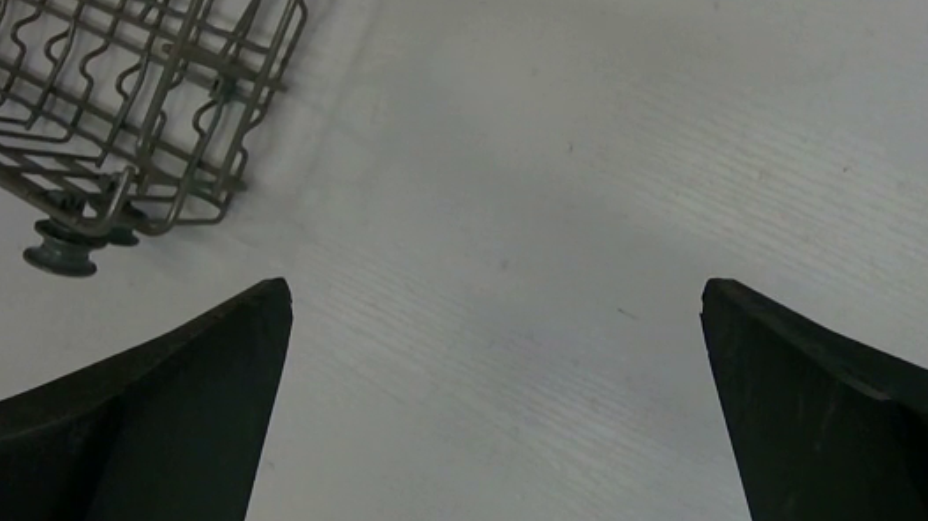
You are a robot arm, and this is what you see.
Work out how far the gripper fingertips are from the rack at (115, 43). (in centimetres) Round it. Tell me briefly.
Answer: My estimate: 35cm.
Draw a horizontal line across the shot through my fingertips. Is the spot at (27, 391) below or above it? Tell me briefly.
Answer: In the shot, the spot at (27, 391) is below the fingertips.
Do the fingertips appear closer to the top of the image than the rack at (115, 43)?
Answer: No.
